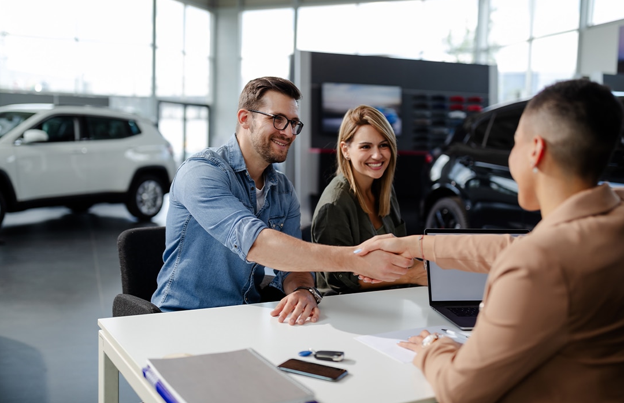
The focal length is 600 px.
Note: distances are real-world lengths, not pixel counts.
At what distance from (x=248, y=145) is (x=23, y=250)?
4.99m

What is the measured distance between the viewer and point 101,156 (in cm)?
813

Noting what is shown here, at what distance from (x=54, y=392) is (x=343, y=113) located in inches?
211

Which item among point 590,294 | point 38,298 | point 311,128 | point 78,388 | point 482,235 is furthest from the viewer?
point 311,128

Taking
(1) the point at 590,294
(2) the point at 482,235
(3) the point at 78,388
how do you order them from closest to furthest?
1. (1) the point at 590,294
2. (2) the point at 482,235
3. (3) the point at 78,388

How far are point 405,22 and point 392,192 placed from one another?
41.8 feet

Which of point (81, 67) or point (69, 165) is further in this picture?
point (81, 67)

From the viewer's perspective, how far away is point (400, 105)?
27.5 ft

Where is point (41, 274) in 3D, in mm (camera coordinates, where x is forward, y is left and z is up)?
(5424, 2433, -656)

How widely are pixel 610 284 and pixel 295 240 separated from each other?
3.48 ft

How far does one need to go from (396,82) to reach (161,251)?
255 inches

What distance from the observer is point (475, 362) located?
108cm

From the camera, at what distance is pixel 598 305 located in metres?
1.03

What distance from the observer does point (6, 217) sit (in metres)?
8.84

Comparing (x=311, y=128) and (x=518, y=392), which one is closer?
(x=518, y=392)

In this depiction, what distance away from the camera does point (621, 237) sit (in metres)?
1.06

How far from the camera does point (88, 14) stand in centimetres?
1396

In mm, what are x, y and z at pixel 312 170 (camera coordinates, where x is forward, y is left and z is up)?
(7449, -4, 377)

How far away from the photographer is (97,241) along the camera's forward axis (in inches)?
281

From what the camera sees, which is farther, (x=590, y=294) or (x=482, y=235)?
(x=482, y=235)

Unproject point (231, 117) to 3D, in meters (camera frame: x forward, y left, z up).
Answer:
(16.66, 2.22, 2.31)

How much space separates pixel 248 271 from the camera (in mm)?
2186

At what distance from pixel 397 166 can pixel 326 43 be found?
8575 mm
